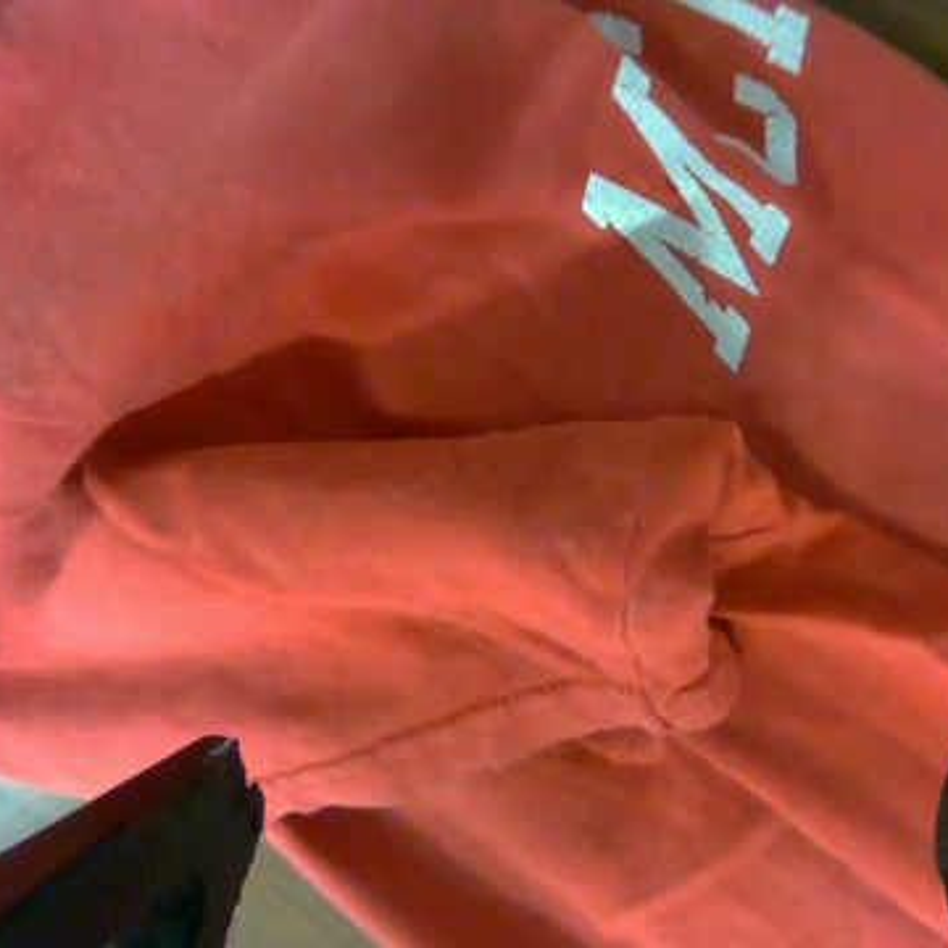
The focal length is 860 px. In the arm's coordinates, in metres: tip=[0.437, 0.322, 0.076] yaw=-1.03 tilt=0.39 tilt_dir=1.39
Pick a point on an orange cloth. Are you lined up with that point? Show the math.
Orange cloth: at (306, 306)
Going straight down, the gripper lands at: (677, 644)
Offset right in the image ≈ -0.072 m
Offset up in the image ≈ 0.054 m
Image right, in the arm's axes = (cos(yaw), sin(yaw)) = (cos(-1.03), sin(-1.03)) = (0.515, -0.857)
Image up, in the arm's axes = (-sin(yaw), cos(yaw)) = (0.857, 0.515)
Move = offset right × image right + offset up × image up = -0.072 × (0.515, -0.857) + 0.054 × (0.857, 0.515) = (0.009, 0.090) m
Target = tip + move = (0.437, 0.322) + (0.009, 0.090) = (0.446, 0.412) m
Length of the move = √(0.009² + 0.090²) = 0.090 m
Lined up (within 0.02 m)? 0.090 ≥ 0.02, so no
